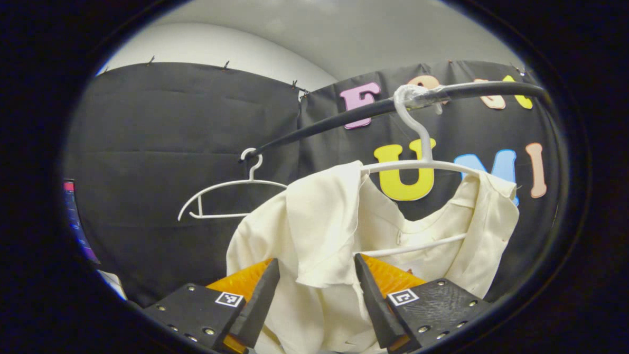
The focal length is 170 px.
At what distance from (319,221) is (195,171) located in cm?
85.4

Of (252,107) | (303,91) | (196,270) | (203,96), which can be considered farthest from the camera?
(303,91)

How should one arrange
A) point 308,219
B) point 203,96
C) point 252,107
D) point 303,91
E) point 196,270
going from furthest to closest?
point 303,91
point 252,107
point 203,96
point 196,270
point 308,219

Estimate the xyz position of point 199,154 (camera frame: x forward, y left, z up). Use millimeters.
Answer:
(742, 609, 138)

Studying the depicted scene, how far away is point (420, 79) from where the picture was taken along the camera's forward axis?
746 millimetres

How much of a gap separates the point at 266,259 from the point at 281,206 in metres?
0.055

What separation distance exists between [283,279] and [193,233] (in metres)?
0.812

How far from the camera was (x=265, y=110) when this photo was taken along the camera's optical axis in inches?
43.33

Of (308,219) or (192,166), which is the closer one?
(308,219)

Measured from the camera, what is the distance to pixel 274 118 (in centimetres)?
114.5

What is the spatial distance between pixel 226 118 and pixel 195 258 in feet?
3.055

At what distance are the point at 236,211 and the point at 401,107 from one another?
0.914 meters

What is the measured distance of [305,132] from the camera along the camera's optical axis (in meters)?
0.285

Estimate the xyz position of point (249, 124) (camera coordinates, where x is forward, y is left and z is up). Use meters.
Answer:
(0.992, 0.426, 0.388)

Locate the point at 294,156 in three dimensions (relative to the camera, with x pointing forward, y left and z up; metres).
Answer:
(1.179, 0.142, 0.167)

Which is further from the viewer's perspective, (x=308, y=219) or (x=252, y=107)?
(x=252, y=107)

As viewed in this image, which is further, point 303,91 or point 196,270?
point 303,91

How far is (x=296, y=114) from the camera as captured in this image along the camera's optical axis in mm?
1305

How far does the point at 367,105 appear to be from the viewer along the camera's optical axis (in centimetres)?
19.0

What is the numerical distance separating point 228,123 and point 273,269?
102.4cm

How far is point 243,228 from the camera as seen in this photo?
0.456 ft

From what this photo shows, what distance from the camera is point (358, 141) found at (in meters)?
0.975

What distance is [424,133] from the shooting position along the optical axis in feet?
0.436
